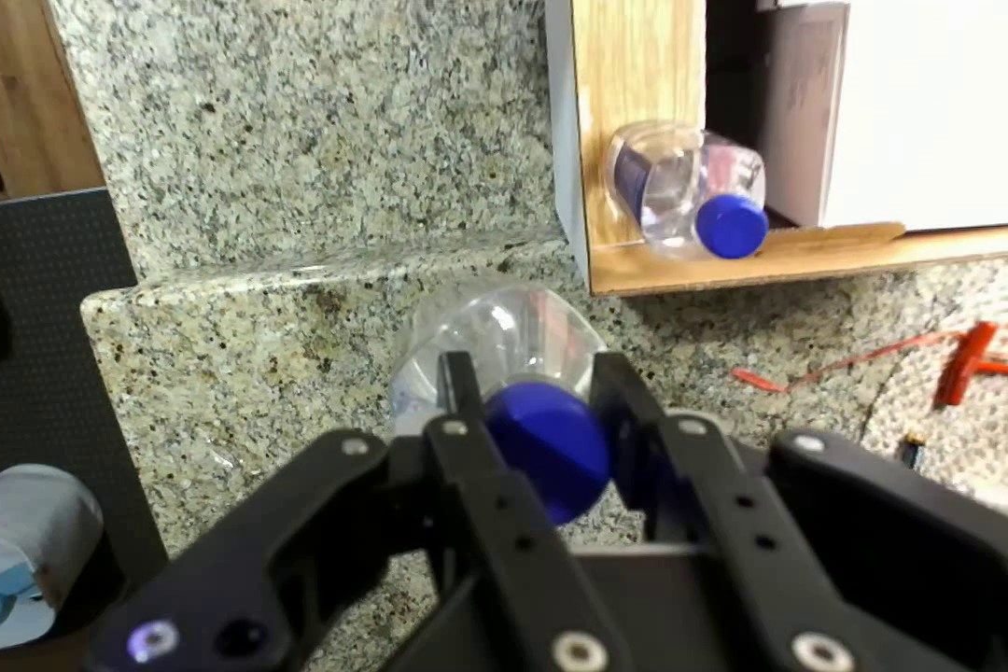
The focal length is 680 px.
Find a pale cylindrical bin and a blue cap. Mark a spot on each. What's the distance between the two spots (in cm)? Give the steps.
Pale cylindrical bin: pixel (38, 517), depth ≈ 164.8 cm
Blue cap: pixel (550, 447), depth ≈ 14.7 cm
Difference in the image plane ≈ 102.0 cm
Depth difference = 164.8 - 14.7 = 150.1 cm
Distance = sqrt(difference in the image plane^2 + depth difference^2) = sqrt(102.0^2 + 150.1^2) = 181.5 cm
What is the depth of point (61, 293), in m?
1.610
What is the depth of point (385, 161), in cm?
67.7
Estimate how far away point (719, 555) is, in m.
0.089
